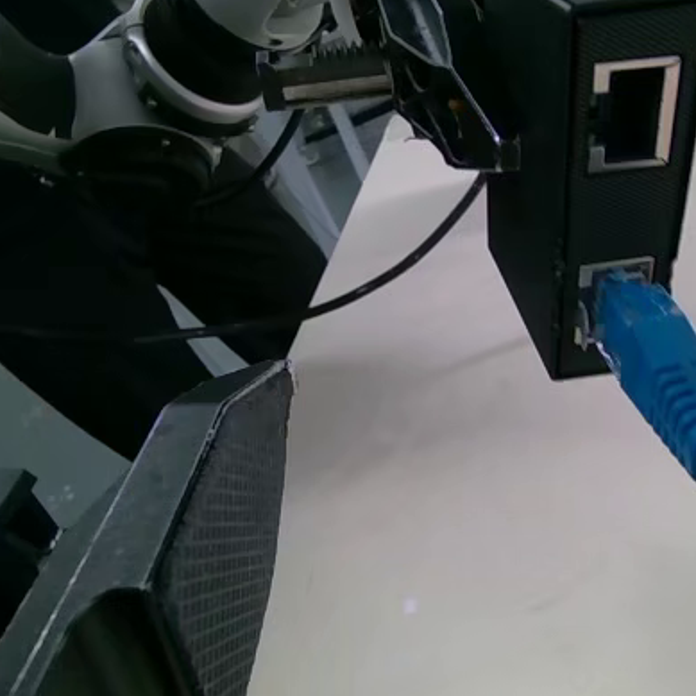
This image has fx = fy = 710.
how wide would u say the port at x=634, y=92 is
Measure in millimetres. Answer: 13 mm.
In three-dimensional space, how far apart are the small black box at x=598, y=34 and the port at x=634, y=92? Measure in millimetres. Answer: 12 mm.
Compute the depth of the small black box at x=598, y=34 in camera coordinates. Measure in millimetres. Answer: 97 mm.
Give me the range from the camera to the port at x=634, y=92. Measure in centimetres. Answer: 10.6 cm.
